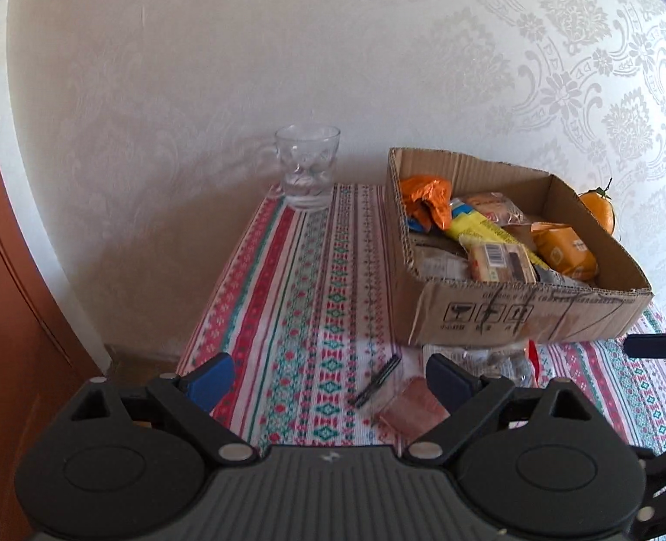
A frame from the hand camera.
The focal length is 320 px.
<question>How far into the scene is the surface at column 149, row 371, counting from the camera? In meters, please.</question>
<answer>It's 0.769 m away.</answer>
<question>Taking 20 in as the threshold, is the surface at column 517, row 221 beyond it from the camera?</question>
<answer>No</answer>
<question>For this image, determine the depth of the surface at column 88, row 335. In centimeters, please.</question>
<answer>68.4 cm.</answer>
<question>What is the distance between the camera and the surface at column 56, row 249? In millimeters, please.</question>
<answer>It's roughly 546 mm from the lens.</answer>
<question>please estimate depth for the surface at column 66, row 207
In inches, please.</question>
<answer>Estimated at 18.8 in.</answer>
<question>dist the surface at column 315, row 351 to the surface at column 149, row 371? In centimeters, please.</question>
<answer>About 76.5 cm, straight-line.</answer>
